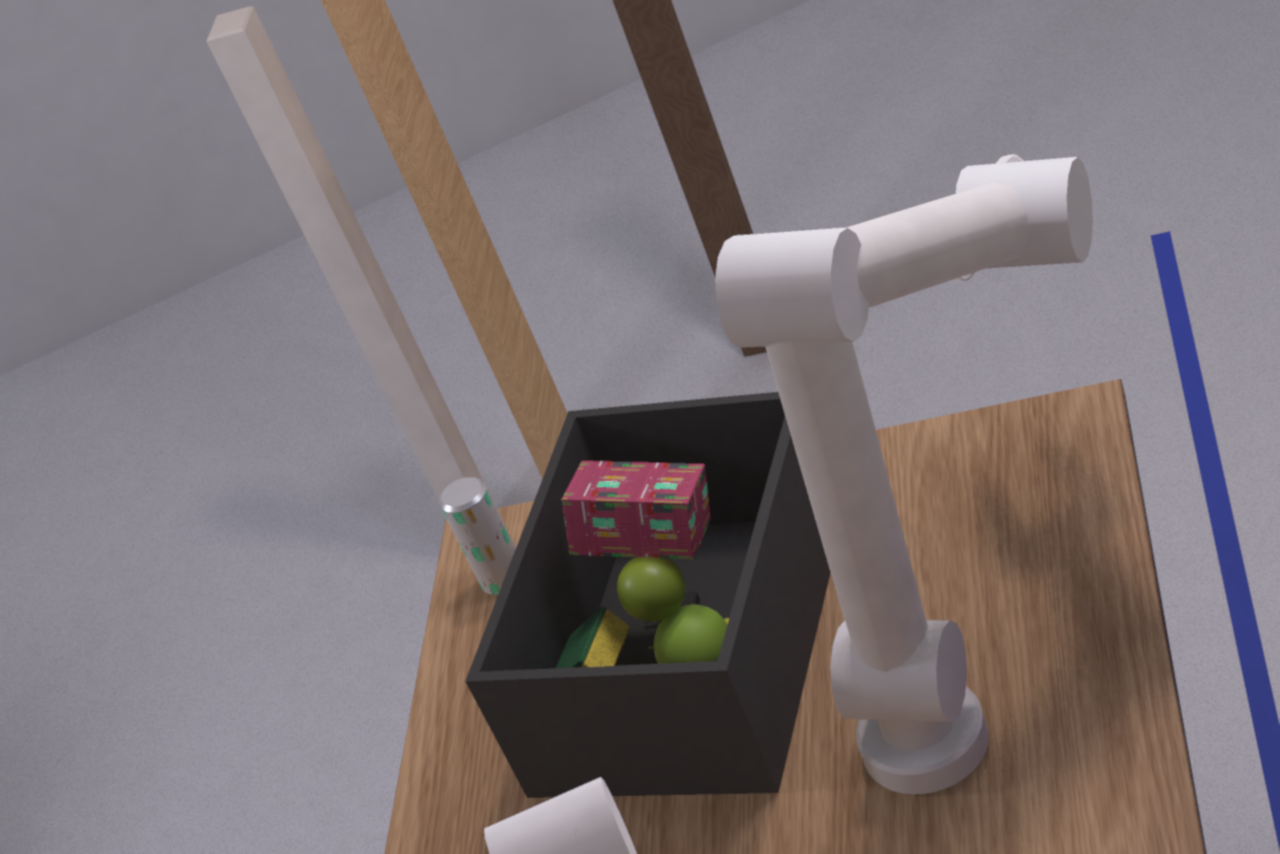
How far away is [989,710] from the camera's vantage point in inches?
80.82

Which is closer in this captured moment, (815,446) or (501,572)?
(815,446)

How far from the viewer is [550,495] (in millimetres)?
2237

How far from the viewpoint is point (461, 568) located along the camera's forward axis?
245.6 centimetres

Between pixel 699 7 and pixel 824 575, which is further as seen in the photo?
pixel 699 7

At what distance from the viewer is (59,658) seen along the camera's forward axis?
403.2 cm

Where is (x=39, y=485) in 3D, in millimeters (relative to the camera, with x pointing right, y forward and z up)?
(-1223, 4492, -119)

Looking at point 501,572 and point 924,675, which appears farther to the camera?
point 501,572

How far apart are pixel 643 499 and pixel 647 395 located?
1950 mm

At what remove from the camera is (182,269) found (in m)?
4.879

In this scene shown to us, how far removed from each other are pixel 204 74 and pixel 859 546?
10.227 feet

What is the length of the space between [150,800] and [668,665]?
191.6 cm

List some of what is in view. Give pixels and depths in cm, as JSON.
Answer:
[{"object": "box", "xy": [636, 509], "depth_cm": 212.8}]

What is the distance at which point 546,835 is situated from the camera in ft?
4.614

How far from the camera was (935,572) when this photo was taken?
7.262 ft

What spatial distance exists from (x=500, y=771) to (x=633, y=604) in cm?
22.3

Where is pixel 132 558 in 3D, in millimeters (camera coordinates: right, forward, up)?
(-966, 4196, -250)

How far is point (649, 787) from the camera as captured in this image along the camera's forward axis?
6.885 ft
